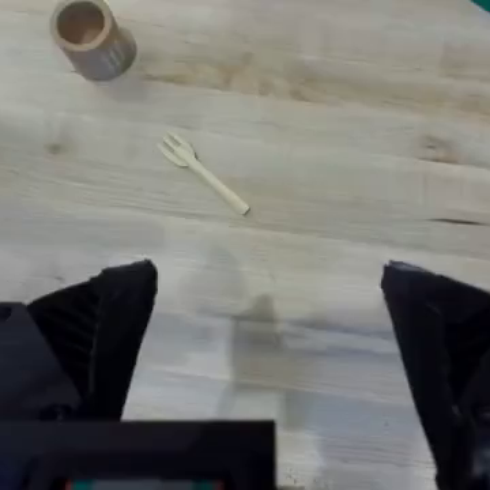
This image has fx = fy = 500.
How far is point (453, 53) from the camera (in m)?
0.518
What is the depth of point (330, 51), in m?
0.517
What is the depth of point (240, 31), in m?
0.520
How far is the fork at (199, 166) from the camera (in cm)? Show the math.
True size ≈ 10.7 cm
Endpoints: (164, 139), (248, 204)
Size in the image = √((248 − 164)² + (204 − 139)²) = 106 px
Distance = focal length × true size ÷ size in the image = 500 × 10.7 ÷ 106 = 50.5 cm
